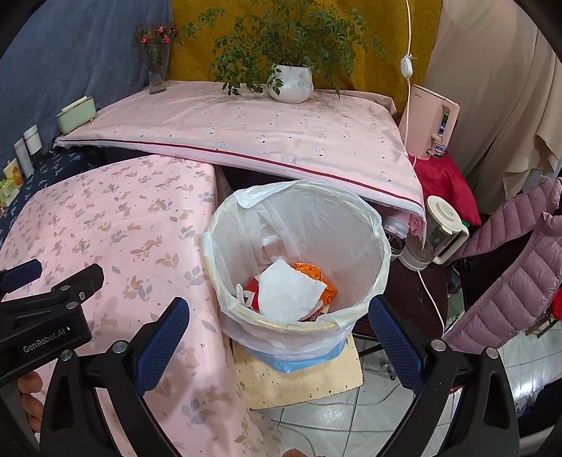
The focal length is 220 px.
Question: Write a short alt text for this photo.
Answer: A gripper with blue-padded fingers reaches towards a lined white bin beside tables covered in pink floral cloth.

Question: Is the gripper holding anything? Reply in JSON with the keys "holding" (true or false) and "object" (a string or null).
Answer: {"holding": false, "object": null}

Question: Distance of the potted plant located at 291,82 relative to the pink appliance located at 431,121? A rough figure will do. Write numbers in words.
Answer: forty-seven centimetres

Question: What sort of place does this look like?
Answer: It looks like a room in a home, with cloth-covered tables, curtains and a tiled floor.

Question: Could you check which is nearer to the camera, the pink cloth located at 242,129 or the white bin located at 354,247?
Answer: the white bin

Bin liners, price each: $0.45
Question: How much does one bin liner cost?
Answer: $0.45 each

